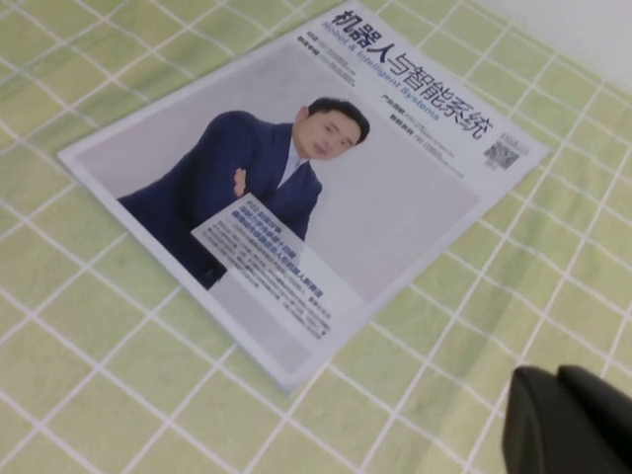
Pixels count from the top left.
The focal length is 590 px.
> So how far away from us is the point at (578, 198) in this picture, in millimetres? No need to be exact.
458 millimetres.
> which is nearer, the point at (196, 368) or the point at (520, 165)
The nearer one is the point at (196, 368).
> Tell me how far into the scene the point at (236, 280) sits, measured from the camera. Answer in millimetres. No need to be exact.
Roughly 362 millimetres from the viewpoint.
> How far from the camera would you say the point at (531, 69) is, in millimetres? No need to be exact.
Close to 526 millimetres.
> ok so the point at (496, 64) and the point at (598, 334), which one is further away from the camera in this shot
The point at (496, 64) is deeper.
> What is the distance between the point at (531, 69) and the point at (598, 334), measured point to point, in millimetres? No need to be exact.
Looks like 251 millimetres.
